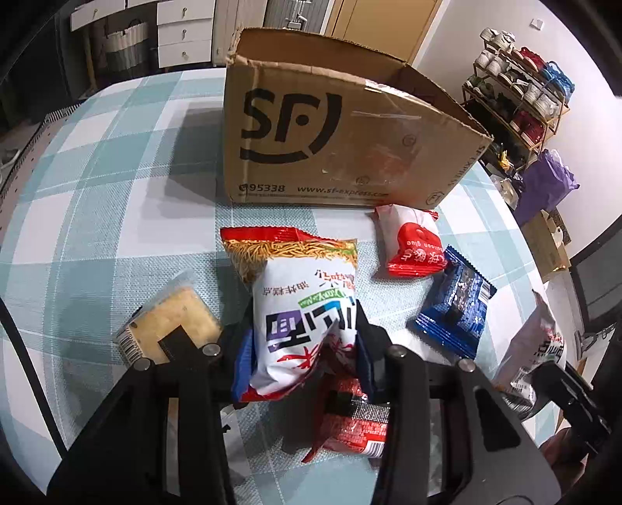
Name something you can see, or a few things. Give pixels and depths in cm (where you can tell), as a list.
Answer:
- open SF cardboard box [331,128]: 12.3 cm
- blue packet [455,307]: 14.4 cm
- red packet [358,424]: 9.4 cm
- shoe rack [517,97]
- clear-wrapped cracker pack [167,319]

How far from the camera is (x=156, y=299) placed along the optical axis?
0.413ft

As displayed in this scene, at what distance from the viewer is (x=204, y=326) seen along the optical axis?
11.3cm

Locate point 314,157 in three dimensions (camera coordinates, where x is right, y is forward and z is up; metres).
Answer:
(0.006, 0.140, 0.053)

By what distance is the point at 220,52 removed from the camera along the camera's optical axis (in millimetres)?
1060

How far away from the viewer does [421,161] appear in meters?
0.152

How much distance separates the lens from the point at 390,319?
155 millimetres

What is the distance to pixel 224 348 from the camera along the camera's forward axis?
8.2cm

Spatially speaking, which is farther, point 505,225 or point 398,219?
point 505,225

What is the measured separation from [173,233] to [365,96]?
0.494 ft

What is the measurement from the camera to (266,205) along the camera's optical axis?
0.594 feet

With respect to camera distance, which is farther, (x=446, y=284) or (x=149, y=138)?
(x=149, y=138)

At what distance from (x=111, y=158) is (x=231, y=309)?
0.200 meters

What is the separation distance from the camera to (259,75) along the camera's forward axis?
3.55 inches

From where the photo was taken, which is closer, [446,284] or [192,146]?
[446,284]

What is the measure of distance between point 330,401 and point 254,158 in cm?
14.2

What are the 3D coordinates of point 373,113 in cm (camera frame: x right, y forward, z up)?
(3.8, 11.6, 7.2)

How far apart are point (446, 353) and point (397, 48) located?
2531 millimetres
